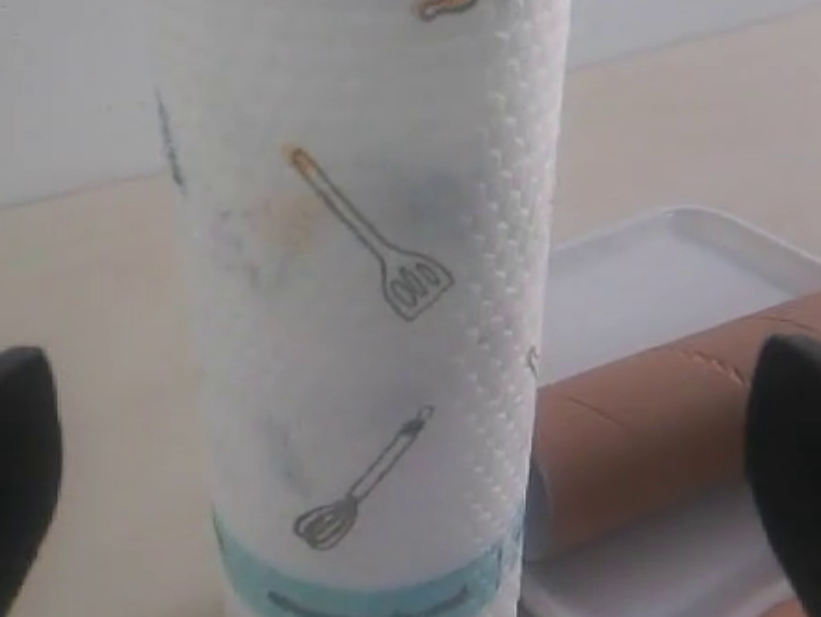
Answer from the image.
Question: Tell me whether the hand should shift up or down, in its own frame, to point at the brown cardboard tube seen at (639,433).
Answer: It's down in the gripper's frame.

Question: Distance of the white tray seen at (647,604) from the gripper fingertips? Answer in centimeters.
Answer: approx 20.5 cm

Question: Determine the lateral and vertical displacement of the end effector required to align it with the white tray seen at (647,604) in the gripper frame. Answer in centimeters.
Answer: The gripper should go 7.3 cm to the right and 14.6 cm down.

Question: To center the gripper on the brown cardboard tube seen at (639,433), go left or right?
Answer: Pretty sure it's right.

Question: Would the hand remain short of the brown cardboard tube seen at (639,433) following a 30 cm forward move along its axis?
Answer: No.

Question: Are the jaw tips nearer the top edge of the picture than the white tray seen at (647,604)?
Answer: Yes.

